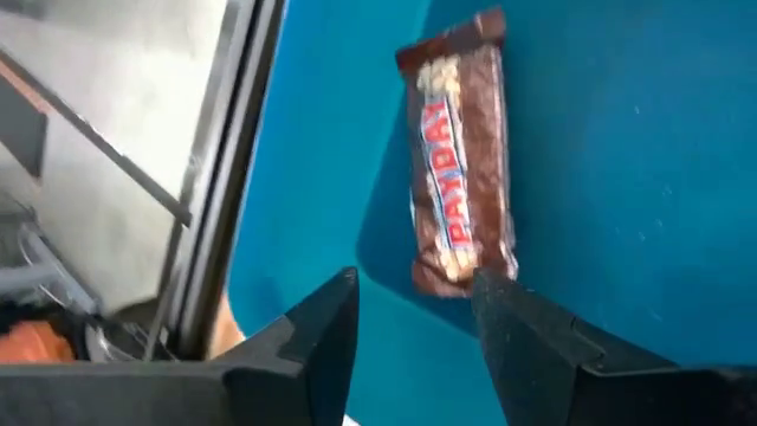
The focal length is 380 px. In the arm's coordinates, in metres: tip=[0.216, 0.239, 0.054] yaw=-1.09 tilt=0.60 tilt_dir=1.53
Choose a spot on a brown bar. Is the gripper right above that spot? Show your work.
Brown bar: at (459, 154)
Where the gripper would land: (459, 263)
Gap right in the picture ≈ 0.000 m
Gap up in the picture ≈ 0.038 m
Picture right, in the arm's axes = (cos(yaw), sin(yaw)) = (cos(-1.09), sin(-1.09)) = (0.462, -0.887)
Picture up, in the arm's axes = (-sin(yaw), cos(yaw)) = (0.887, 0.462)
Move = gap right * picture right + gap up * picture up = 0.000 * (0.462, -0.887) + 0.038 * (0.887, 0.462) = (0.034, 0.018) m
Goal = tip + move = (0.216, 0.239) + (0.034, 0.018) = (0.250, 0.257) m
Distance to move = sqrt(0.034^2 + 0.018^2) = 0.038 m
Lined up (within 0.02 m)? 0.038 >= 0.02, so no
